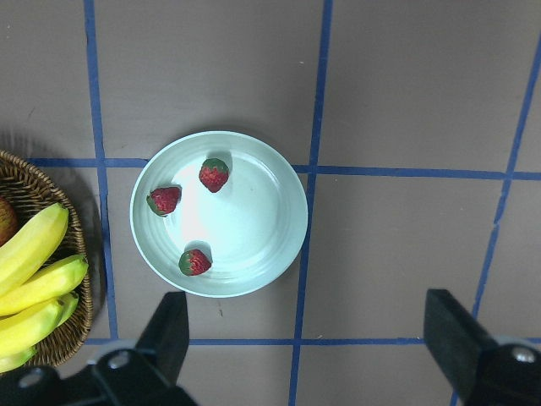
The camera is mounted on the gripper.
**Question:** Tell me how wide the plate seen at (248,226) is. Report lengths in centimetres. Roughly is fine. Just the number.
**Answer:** 20

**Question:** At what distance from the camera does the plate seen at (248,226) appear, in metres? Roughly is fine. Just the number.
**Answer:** 0.47

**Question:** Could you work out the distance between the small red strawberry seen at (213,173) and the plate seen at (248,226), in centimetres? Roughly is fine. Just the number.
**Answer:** 8

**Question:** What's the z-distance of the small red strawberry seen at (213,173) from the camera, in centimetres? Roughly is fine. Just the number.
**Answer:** 42

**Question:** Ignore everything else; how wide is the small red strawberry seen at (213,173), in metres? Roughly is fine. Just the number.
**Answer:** 0.03

